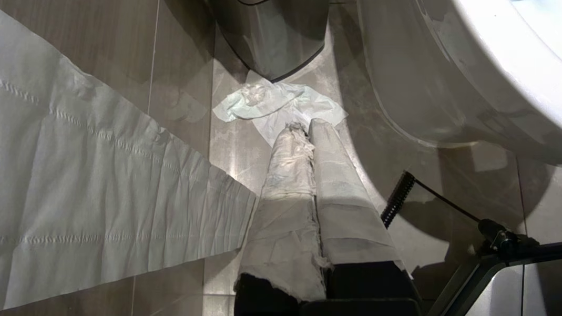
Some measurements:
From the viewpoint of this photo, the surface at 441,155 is 668 millimetres away.
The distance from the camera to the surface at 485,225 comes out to 522 millimetres.
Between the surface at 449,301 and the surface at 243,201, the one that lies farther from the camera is the surface at 243,201.
